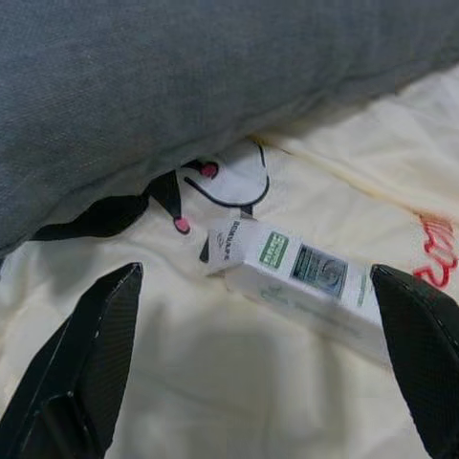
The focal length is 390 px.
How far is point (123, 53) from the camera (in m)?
0.121
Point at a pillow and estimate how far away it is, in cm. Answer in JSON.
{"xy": [72, 100], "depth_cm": 12.0}
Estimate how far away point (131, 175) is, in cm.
15.7
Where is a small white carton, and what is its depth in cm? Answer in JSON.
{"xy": [323, 291], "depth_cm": 16.8}
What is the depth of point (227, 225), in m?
0.188
